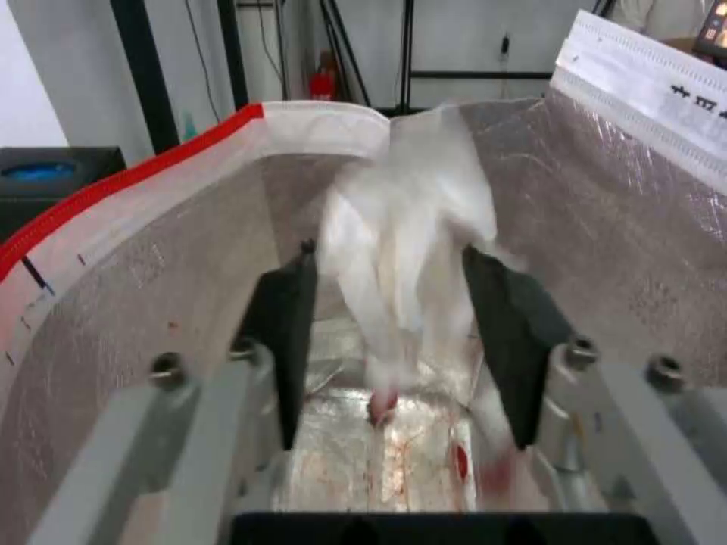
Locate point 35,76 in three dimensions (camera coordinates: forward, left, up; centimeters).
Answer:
(57.9, 52.2, 23.3)

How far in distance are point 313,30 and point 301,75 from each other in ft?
1.383

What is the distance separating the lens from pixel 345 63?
264.4cm

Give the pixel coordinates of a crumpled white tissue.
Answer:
[410,250]

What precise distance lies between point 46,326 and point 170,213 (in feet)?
0.251

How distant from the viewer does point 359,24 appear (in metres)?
2.533

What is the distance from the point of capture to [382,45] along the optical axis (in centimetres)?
260.0

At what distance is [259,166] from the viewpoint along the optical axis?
26.4cm

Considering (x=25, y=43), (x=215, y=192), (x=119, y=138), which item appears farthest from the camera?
(x=119, y=138)

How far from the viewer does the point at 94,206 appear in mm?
197

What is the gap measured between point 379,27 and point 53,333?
8.831 feet

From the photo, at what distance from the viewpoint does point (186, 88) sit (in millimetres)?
946

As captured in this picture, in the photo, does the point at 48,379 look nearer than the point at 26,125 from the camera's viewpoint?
Yes

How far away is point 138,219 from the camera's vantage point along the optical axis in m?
0.215

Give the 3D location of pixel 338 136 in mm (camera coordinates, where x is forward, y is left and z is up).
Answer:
(272, 21, 75)

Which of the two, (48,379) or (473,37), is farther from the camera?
(473,37)

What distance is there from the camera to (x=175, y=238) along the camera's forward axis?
236 millimetres

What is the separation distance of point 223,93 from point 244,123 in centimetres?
106.2
